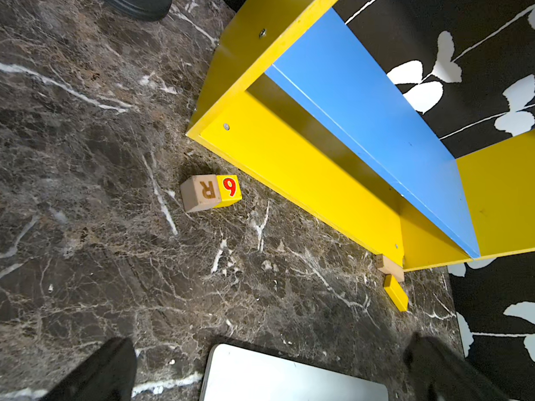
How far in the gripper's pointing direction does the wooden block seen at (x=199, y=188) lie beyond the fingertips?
8 inches
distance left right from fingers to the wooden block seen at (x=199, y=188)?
3 inches to the left
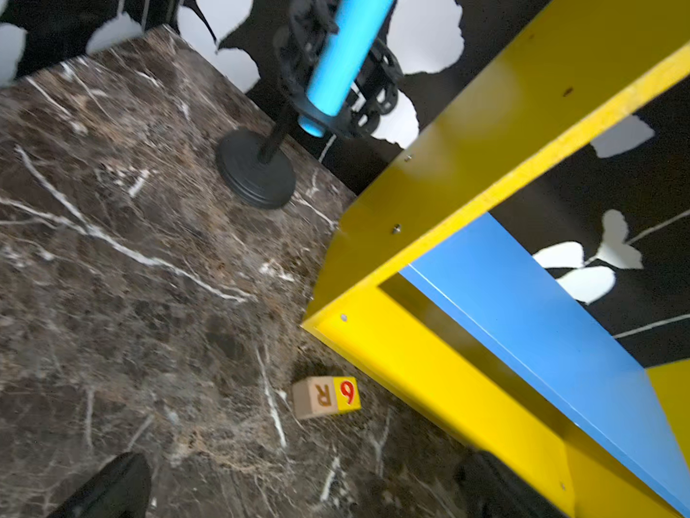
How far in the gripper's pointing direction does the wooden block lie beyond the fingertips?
6 inches
